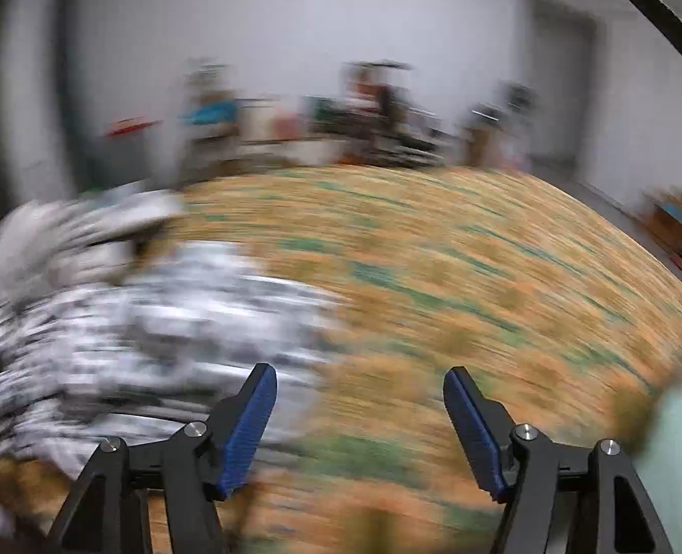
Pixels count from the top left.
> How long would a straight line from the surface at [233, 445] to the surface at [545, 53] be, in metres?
4.02
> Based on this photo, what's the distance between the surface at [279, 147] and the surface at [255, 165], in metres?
0.22
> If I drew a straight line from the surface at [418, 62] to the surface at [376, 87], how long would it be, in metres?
0.89
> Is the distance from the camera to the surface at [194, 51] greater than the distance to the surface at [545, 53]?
No
